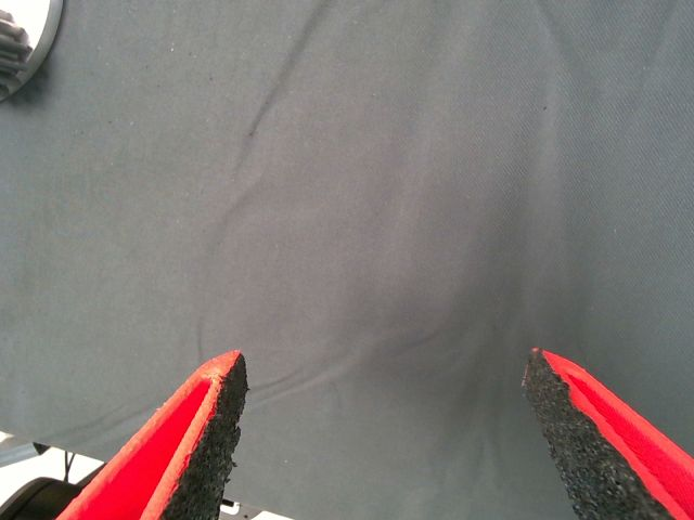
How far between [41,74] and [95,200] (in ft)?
0.207

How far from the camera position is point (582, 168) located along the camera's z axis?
18.9cm

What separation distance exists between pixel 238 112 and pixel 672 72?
192 mm

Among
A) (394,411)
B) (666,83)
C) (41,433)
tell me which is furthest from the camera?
(41,433)

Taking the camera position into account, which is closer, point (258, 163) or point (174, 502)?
point (174, 502)

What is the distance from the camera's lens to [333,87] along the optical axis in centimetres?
18.9

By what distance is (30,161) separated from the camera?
20.9 cm

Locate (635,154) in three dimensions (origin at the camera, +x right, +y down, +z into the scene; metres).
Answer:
(0.128, -0.051, 0.185)

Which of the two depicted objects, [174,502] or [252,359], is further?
[252,359]

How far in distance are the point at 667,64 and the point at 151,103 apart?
0.231 m

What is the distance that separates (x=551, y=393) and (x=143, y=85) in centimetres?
21.0

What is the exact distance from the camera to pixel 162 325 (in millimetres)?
225

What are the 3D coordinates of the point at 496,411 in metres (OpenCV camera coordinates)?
(0.077, 0.076, 0.220)

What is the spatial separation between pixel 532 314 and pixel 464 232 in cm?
5.4

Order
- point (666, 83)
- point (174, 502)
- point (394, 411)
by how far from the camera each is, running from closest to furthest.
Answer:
1. point (174, 502)
2. point (666, 83)
3. point (394, 411)

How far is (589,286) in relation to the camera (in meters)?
0.200

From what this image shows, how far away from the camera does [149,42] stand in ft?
0.626

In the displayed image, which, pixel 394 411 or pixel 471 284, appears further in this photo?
pixel 394 411

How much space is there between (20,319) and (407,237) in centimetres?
21.9

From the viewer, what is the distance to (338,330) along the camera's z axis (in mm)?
218

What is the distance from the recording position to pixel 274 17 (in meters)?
0.184

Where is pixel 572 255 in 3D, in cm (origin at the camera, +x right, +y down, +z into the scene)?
(10.6, -0.6, 19.8)

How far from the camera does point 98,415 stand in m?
0.242
